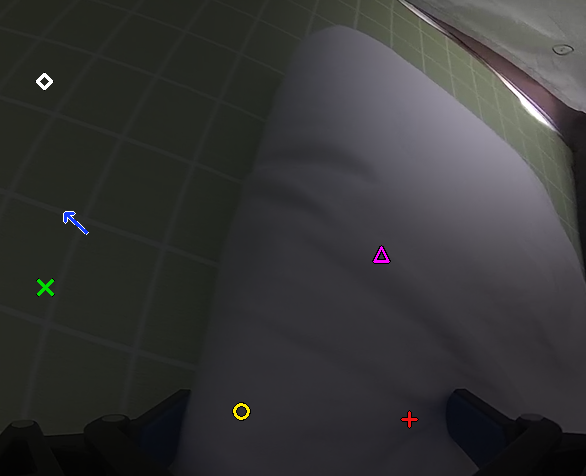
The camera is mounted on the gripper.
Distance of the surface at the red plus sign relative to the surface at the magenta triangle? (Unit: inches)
2.2 inches
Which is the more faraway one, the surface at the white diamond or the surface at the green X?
the surface at the white diamond
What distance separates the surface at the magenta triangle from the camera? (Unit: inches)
5.5 inches
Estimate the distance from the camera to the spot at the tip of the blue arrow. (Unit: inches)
5.3 inches
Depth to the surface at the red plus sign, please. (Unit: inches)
4.9 inches
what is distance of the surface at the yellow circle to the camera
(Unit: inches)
4.2 inches
